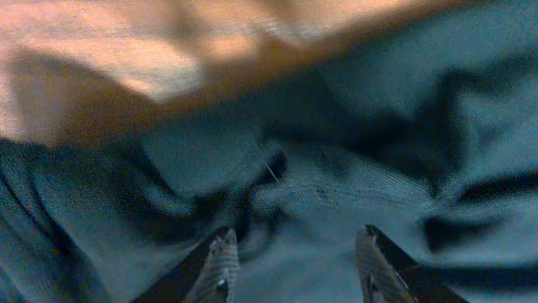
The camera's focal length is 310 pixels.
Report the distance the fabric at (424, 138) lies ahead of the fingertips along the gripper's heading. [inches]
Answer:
1.7 in
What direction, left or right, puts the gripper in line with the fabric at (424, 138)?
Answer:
right
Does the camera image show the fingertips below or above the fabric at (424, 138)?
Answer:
below
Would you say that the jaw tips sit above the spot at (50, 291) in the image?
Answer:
yes
